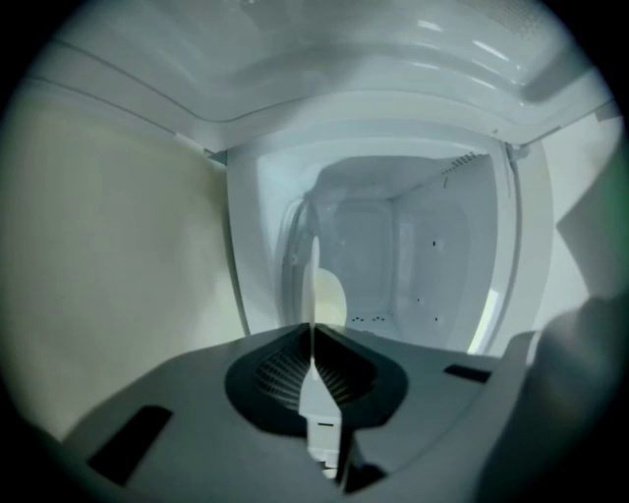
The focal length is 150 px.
[INFO] distance to the point at [420, 303] minus distance to the point at [353, 169] (inches): 1.4
[INFO] the point at [242, 211] range from camera (inches): 4.0
[INFO] farther from viewpoint the point at [391, 183] vs the point at [205, 198]: point at [391, 183]
[INFO] estimated depth of the point at [301, 332] (inches): 3.7
[INFO] the point at [409, 275] depth estimate (inches): 10.0
[INFO] spatial distance the point at [353, 169] to the point at [391, 183] (inches): 3.2
